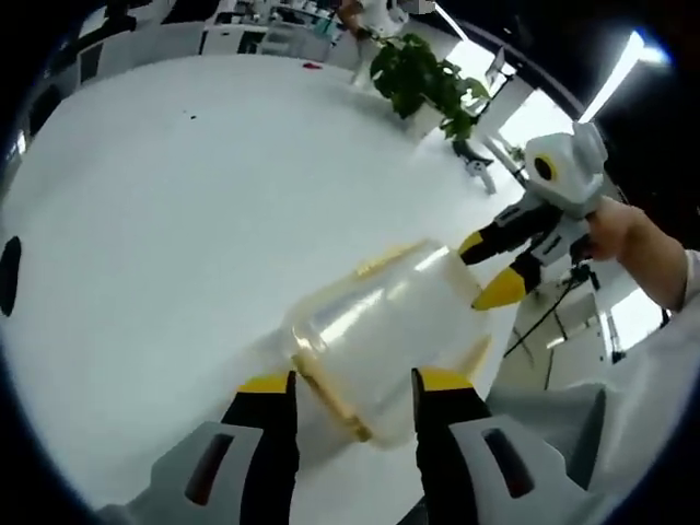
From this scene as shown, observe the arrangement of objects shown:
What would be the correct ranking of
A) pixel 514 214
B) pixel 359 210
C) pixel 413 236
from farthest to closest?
pixel 413 236 > pixel 359 210 > pixel 514 214

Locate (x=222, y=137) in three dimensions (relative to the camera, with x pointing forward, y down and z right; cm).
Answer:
(26.2, -18.4, -19.5)

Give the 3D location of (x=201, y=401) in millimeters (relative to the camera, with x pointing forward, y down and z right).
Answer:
(119, 101, -112)

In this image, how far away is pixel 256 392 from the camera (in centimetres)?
7.7

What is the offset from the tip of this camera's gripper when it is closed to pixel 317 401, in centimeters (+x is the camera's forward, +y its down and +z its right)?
(3.5, 6.0, -2.8)

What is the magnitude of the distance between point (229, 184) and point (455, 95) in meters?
0.60

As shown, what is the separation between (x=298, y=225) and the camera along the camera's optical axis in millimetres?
243

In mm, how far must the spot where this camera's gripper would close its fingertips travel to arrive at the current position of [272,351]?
79

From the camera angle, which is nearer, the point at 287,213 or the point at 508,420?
the point at 508,420

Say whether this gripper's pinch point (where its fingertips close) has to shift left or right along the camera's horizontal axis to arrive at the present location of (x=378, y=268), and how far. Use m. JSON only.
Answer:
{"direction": "right", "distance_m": 0.019}

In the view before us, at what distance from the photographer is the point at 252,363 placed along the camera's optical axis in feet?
0.51

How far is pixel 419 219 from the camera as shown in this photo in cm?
35.8

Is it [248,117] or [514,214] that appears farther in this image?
[248,117]

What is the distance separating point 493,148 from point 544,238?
3663mm

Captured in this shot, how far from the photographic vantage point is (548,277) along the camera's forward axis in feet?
0.47

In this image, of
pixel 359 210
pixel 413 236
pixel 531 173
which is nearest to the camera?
pixel 531 173

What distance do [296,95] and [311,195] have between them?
36.7 cm

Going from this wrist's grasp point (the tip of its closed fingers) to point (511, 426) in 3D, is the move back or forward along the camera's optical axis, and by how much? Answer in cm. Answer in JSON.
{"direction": "back", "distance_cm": 7.8}

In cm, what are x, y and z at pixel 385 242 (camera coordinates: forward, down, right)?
(29.2, -2.7, 3.8)

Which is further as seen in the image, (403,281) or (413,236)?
(413,236)

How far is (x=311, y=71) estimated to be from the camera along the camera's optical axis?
0.62 metres

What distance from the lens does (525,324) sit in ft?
6.32

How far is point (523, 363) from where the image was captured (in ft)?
5.34

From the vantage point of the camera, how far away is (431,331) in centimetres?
15.5

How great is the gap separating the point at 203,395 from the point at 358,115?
2.028ft

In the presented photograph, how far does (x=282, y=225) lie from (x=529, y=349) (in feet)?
8.55

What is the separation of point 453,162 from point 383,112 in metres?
0.28
